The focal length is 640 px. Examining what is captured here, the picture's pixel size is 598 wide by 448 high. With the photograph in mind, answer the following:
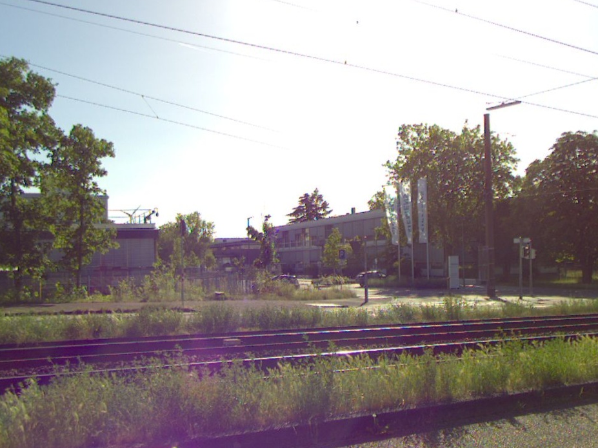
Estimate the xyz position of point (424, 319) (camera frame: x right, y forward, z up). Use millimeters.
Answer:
(3036, 15618, -2254)

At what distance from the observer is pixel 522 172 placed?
189ft

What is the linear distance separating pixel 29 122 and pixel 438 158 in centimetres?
4967

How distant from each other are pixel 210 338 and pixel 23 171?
2090 centimetres

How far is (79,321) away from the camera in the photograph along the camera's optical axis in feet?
39.4

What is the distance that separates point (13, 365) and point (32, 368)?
25.3 inches

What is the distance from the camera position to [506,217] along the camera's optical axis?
57.9 m

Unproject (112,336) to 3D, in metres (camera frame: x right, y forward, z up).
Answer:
(-3.59, 11.89, -2.07)

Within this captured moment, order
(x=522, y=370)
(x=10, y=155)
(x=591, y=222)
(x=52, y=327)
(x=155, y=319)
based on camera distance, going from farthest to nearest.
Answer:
(x=591, y=222) > (x=10, y=155) > (x=155, y=319) > (x=52, y=327) > (x=522, y=370)

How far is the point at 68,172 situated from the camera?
2850 centimetres

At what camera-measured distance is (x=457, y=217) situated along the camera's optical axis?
6449cm

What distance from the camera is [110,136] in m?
27.7

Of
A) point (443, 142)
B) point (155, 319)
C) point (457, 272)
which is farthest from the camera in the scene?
point (443, 142)

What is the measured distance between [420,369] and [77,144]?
72.2ft

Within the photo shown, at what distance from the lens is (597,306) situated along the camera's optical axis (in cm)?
2115

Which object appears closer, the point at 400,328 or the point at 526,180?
the point at 400,328

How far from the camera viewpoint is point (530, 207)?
182ft

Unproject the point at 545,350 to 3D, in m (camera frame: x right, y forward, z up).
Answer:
(2.84, 7.46, -1.42)

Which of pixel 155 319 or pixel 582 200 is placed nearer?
pixel 155 319

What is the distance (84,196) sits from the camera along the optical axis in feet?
93.0

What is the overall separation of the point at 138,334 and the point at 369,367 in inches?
280

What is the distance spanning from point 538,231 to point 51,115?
136ft

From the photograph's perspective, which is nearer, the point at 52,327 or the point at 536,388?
the point at 536,388
